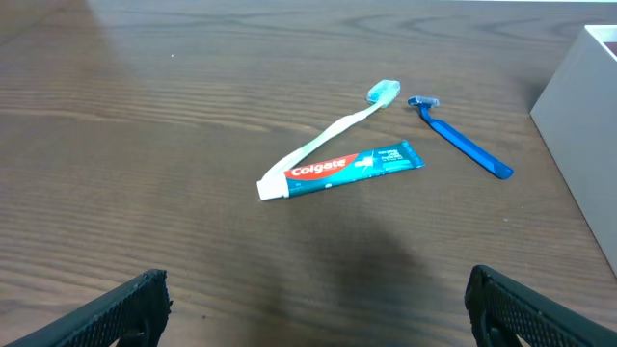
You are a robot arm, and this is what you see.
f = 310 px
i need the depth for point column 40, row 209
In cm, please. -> 26.7 centimetres.
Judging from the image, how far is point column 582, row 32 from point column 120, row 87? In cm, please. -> 47.9 centimetres.
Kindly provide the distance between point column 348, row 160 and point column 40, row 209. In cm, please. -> 26.9 centimetres.
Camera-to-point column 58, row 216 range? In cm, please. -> 26.2 centimetres.
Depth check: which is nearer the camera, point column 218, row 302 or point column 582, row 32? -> Point column 218, row 302.
